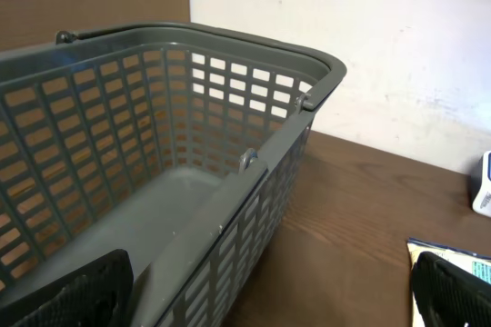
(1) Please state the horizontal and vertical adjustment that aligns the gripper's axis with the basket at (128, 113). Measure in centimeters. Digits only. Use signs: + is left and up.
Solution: [21.0, -5.4]
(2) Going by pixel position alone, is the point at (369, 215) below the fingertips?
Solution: no
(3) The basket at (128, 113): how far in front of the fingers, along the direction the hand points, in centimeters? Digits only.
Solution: 35.8
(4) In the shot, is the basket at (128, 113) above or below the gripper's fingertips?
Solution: above
